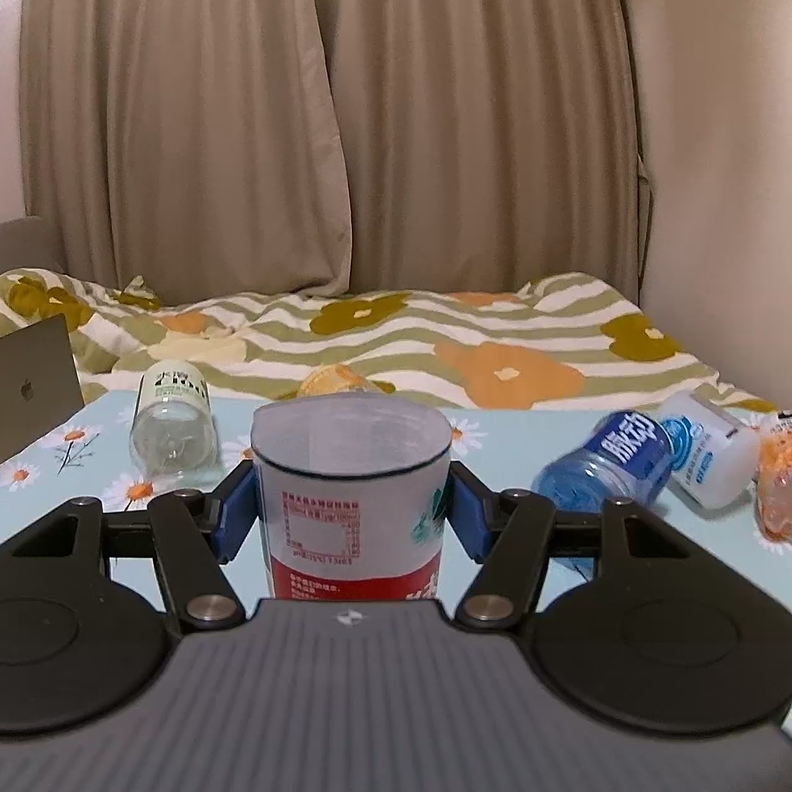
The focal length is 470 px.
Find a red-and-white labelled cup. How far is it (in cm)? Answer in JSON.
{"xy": [353, 471], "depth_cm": 10.0}
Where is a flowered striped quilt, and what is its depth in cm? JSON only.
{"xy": [560, 343], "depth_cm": 94.5}
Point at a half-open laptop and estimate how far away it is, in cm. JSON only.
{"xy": [19, 388], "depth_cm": 67.5}
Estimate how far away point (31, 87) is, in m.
1.30
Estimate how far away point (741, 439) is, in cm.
21.6
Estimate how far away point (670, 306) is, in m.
1.07
